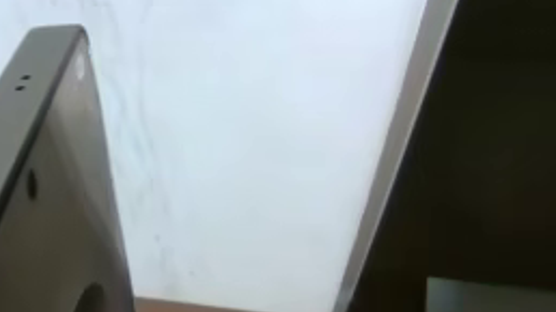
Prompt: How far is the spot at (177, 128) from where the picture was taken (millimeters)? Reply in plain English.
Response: From the lens, the spot at (177, 128) is about 602 mm away.

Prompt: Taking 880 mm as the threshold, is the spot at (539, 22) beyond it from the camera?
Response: Yes.

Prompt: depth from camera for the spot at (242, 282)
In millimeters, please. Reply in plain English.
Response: In this image, the depth of the spot at (242, 282) is roughly 960 mm.

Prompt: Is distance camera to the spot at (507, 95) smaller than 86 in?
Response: Yes.

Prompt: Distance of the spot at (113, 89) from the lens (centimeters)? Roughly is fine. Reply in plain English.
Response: The spot at (113, 89) lies at roughly 55 cm from the camera.

